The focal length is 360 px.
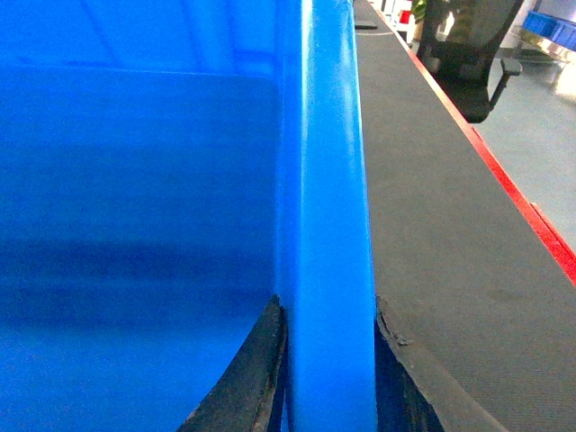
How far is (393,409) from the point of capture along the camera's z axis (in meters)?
0.070

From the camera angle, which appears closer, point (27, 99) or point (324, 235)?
point (324, 235)

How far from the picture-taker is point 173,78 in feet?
0.910

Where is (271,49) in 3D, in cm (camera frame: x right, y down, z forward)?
(-1.6, -11.9, 24.6)

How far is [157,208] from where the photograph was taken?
24.0 centimetres

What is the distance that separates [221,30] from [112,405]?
9.33 inches

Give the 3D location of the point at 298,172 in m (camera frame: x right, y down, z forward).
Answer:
(0.001, -0.012, 0.083)

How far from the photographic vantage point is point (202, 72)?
0.279m

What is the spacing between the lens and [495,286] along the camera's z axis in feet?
1.410

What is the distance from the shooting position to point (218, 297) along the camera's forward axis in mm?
223

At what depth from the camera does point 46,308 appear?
0.218 m

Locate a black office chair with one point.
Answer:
(467,53)

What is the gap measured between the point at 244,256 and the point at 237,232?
17 mm

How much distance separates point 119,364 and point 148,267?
0.058 metres

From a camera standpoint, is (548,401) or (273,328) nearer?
(273,328)

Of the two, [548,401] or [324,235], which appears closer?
[324,235]

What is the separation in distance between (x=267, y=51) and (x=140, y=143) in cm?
11.0

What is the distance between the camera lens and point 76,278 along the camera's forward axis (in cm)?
22.4
